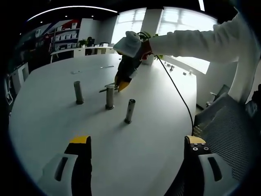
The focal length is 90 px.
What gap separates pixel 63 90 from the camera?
241 mm

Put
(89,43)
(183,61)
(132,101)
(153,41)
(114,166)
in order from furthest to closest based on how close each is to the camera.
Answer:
(89,43) > (183,61) > (153,41) > (132,101) > (114,166)

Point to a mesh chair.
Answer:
[228, 131]

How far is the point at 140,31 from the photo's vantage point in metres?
2.32

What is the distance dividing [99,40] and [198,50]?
5.56 meters

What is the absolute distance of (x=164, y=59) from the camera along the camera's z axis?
2290mm

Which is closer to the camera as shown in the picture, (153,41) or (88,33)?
(153,41)

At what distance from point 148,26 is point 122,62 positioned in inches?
117.04

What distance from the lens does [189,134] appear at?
205 millimetres

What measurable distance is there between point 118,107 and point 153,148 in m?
0.15

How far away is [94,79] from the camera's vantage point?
13.84 inches

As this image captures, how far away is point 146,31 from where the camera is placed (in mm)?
2214

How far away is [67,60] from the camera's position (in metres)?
0.59

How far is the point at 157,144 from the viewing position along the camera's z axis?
0.17m

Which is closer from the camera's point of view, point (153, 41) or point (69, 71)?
point (153, 41)

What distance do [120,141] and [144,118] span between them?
0.09m

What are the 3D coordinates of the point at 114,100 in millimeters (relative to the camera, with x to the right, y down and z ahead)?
(-66, 3, 265)

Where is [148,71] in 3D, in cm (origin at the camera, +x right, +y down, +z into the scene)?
(10.1, -22.1, 64.0)
